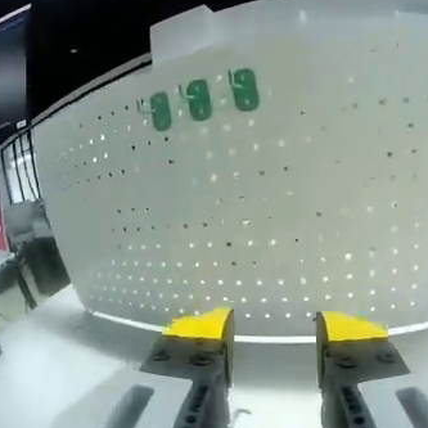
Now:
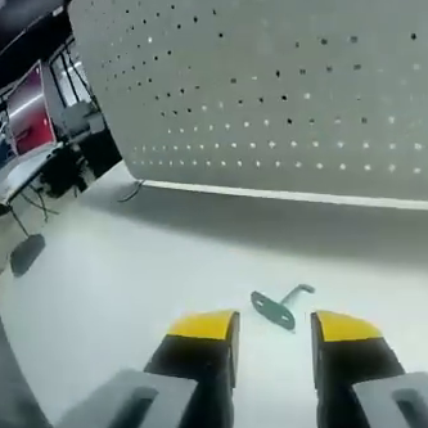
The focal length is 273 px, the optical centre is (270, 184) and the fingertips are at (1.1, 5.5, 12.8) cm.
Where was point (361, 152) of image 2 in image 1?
[300, 286]
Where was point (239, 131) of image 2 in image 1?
[189, 270]
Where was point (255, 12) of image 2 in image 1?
[195, 181]
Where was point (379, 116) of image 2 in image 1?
[313, 256]
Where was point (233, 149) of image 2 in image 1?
[184, 285]
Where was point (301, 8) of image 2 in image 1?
[233, 181]
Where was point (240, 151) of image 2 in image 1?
[190, 287]
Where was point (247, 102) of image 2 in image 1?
[194, 248]
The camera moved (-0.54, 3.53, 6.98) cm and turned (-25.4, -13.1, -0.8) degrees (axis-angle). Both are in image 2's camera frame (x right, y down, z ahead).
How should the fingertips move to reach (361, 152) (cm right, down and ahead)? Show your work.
Same point in image 1: (300, 286)
Lens distortion: too large to triangulate
Depth ~ 25.9 cm
Right of the camera ~ 9.0 cm
Down from the camera ~ -3.2 cm
From the fingertips = (right, down, depth) - fingertips = (9.0, -3.2, 25.9) - (1.1, 5.5, 12.8) = (7.9, -8.7, 13.1) cm
Between the fingers? no
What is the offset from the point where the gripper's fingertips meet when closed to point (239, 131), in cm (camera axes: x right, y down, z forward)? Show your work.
Same point in image 1: (189, 270)
Lens distortion: too large to triangulate
Depth ~ 30.8 cm
Right of the camera ~ -3.6 cm
Down from the camera ~ -6.1 cm
From the fingertips = (right, down, depth) - fingertips = (-3.6, -6.1, 30.8) - (1.1, 5.5, 12.8) = (-4.7, -11.6, 18.0) cm
Between the fingers? no
